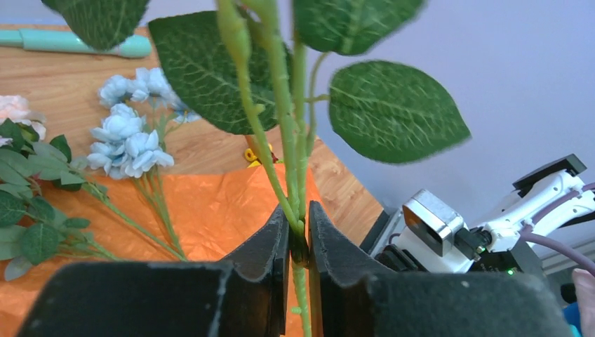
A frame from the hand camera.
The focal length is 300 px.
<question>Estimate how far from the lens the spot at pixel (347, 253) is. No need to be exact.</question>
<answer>Roughly 8 centimeters.</answer>
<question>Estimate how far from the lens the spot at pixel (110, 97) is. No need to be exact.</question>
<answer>Roughly 49 centimeters.</answer>
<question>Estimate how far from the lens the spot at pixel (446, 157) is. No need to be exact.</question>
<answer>Roughly 74 centimeters.</answer>
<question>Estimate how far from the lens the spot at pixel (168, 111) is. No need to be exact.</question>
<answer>Roughly 59 centimeters.</answer>
